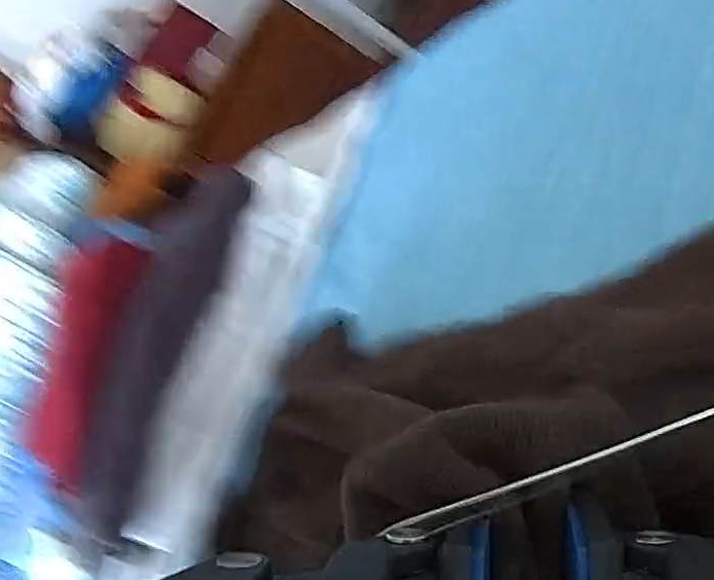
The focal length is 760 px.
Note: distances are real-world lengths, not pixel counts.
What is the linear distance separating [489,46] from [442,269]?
0.212 meters

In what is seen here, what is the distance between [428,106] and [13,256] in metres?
0.607

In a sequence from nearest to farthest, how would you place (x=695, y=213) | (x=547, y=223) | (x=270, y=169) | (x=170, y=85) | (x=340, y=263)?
1. (x=695, y=213)
2. (x=547, y=223)
3. (x=340, y=263)
4. (x=270, y=169)
5. (x=170, y=85)

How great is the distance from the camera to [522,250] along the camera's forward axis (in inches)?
14.90

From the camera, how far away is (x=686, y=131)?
0.302 meters

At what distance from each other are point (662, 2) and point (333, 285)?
1.109 feet

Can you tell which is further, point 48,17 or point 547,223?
point 48,17

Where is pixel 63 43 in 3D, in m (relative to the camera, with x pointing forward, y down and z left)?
(1.411, -0.489, 0.610)

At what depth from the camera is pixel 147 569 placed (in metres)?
0.674

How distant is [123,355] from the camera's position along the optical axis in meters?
0.690

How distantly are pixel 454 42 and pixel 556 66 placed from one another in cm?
21.5

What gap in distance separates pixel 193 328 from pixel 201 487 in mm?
148

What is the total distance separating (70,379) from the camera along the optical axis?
667mm

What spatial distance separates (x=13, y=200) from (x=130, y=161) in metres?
0.526

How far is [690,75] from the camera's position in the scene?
1.042 feet

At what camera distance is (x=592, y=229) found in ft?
1.085

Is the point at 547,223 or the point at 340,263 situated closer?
the point at 547,223

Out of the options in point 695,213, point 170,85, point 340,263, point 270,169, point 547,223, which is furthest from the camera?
point 170,85

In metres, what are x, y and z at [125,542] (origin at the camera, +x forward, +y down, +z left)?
(0.679, 0.232, 0.229)

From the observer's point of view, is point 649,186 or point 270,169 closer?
point 649,186

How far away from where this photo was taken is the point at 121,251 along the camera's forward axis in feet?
2.386

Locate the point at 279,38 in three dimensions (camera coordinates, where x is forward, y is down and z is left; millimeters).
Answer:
(1488, -503, 171)

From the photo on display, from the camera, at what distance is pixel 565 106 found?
1.345ft
